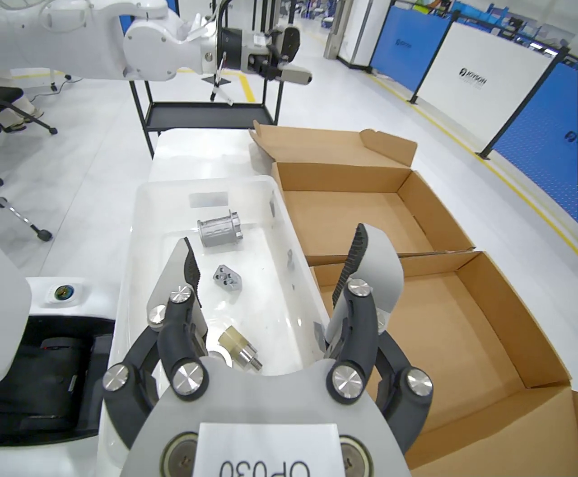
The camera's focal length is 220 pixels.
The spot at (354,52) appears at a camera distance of 3.14 m.
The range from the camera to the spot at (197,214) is 0.40 m.
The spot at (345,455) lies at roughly 0.05 m from the camera.
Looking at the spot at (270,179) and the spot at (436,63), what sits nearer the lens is the spot at (270,179).
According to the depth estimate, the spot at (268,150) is 0.49 m from the camera.
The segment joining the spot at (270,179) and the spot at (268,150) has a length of 0.14 m.
